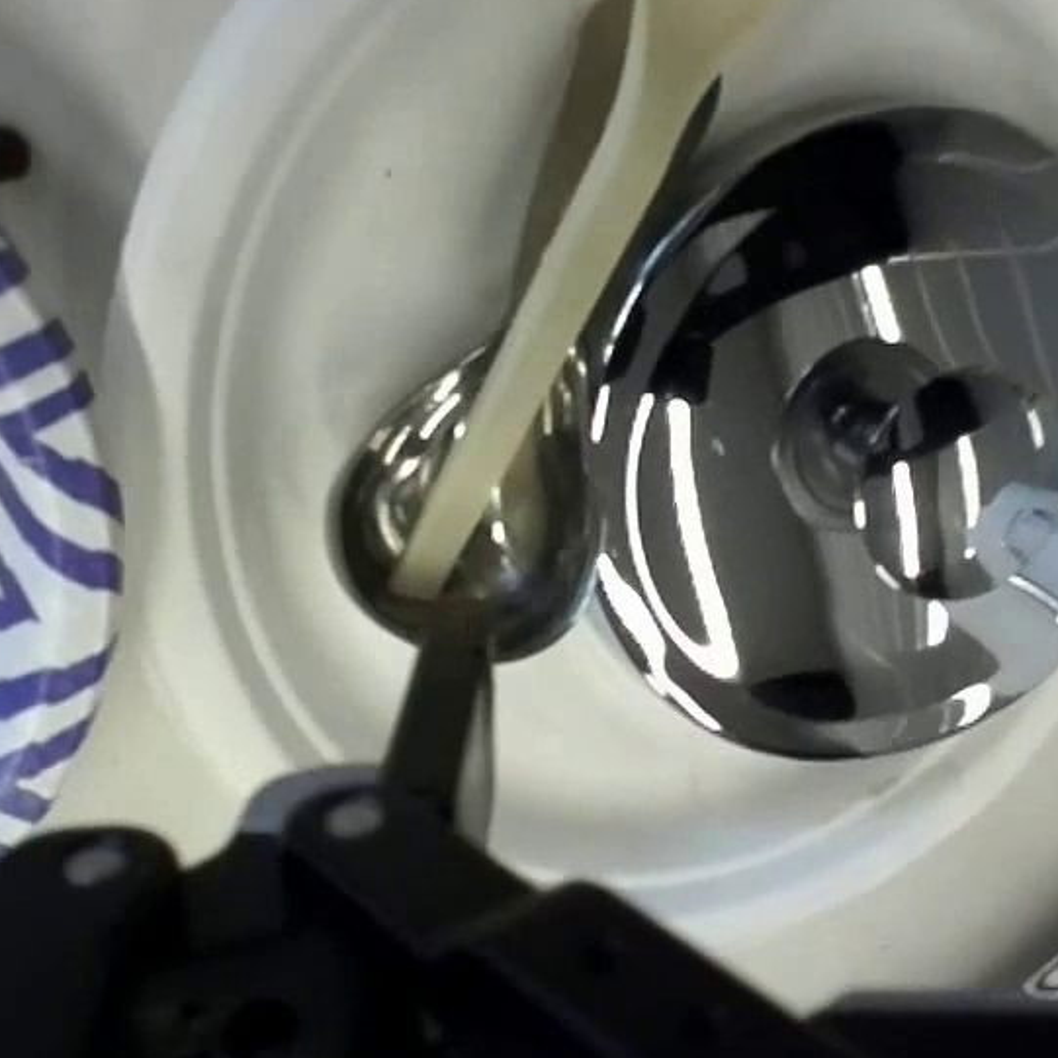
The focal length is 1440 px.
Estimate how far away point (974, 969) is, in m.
0.35
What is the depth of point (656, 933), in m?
0.09
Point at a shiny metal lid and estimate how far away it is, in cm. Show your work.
Pixel: (884, 399)
Edges: (873, 113), (898, 750)
Span in the image = sqrt((898 - 873)**2 + (750 - 113)**2) = 637 px
Physical span ~ 11.9 cm
Depth = focal length * physical span / span in the image = 1440 * 11.9 / 637 = 26.9 cm
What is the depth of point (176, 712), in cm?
23.3
